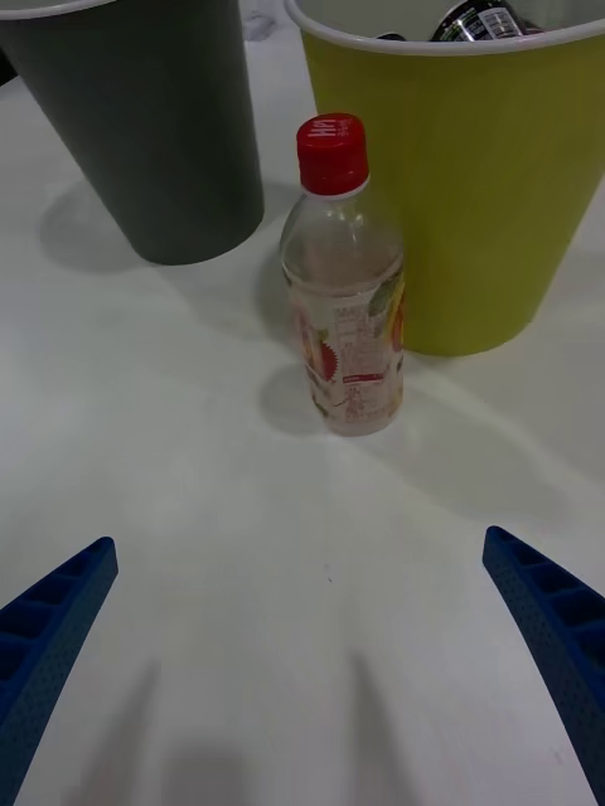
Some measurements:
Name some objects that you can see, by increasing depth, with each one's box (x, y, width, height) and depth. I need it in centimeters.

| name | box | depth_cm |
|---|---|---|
| clear plastic bottle | [281, 113, 124, 323] | 24.1 |
| yellow-green bin | [286, 0, 319, 355] | 24.1 |
| black can | [432, 0, 95, 43] | 27.4 |
| dark gray bin | [0, 0, 263, 264] | 36.6 |

